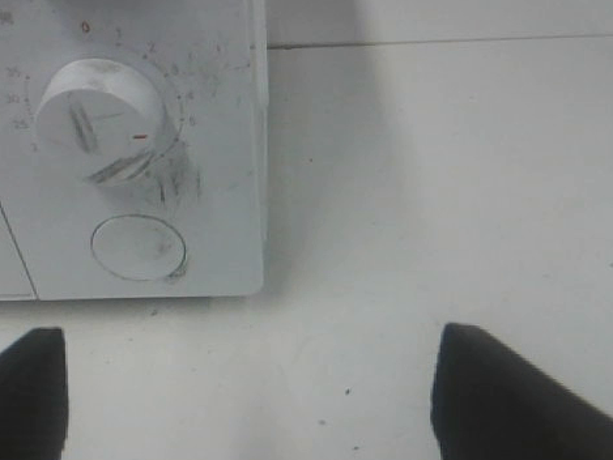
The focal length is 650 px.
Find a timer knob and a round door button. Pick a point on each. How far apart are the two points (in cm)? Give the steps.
Timer knob: pixel (99, 116), depth: about 18.7 cm
Round door button: pixel (139, 246), depth: about 24.4 cm
Offset across the image: about 4.1 cm
Depth offset = 24.4 - 18.7 = 5.7 cm
Total distance = sqrt(offset across the image^2 + depth offset^2) = sqrt(4.1^2 + 5.7^2) = 7.0 cm
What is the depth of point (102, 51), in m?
0.192
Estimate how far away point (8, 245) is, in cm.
24.6
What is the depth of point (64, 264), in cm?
25.2
